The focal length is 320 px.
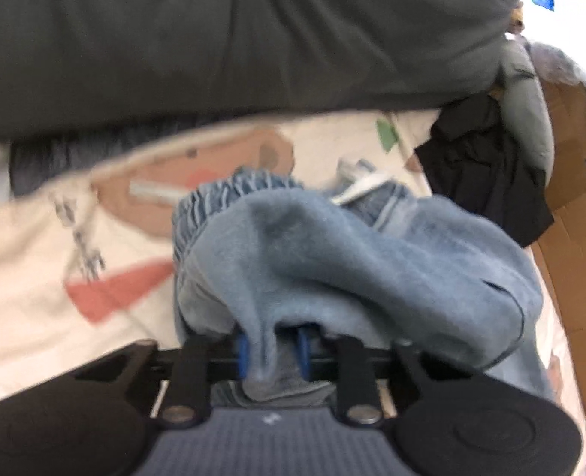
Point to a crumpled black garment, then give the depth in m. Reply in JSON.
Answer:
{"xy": [484, 167], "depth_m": 0.418}

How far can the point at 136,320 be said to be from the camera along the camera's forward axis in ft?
0.669

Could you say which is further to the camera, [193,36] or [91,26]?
[193,36]

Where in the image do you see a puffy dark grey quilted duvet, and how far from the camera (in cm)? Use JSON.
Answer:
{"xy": [209, 29], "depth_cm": 22.6}

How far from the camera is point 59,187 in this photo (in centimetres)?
20.9

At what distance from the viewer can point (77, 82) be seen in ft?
0.628

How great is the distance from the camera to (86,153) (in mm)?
250

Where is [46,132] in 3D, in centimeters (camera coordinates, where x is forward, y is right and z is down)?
(21.9, -23.2, -10.3)

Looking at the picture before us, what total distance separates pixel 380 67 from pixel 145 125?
28.9 cm

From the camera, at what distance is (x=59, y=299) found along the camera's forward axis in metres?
0.177

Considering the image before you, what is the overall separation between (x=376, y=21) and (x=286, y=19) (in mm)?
112

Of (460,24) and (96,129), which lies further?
(460,24)

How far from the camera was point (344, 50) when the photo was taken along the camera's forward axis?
0.304 metres

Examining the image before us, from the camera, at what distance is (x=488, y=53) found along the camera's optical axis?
0.361m

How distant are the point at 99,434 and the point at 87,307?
0.599ft

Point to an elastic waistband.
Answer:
(230,191)

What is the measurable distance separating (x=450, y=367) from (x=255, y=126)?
0.316 metres

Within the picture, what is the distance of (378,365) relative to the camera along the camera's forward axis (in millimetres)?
89

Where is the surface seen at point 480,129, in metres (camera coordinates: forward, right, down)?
(0.411, 0.297, -0.171)
